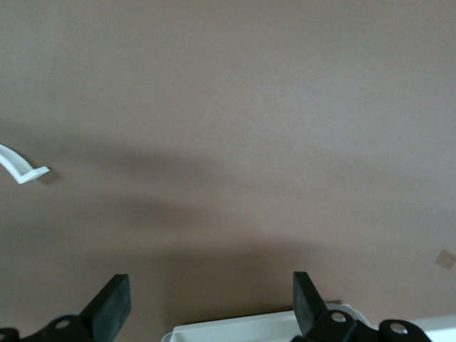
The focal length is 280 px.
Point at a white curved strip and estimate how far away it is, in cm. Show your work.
Location: (16, 165)
Opposite edges: (14, 178), (24, 158)
Size in pixels = sqrt((24 - 14)^2 + (178 - 158)^2) = 22 px
Physical size: about 2.7 cm
Depth = focal length * physical size / size in pixels = 280 * 2.7 / 22 = 34.4 cm
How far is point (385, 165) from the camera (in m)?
0.37
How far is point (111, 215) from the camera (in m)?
0.36
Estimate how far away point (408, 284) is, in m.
0.40
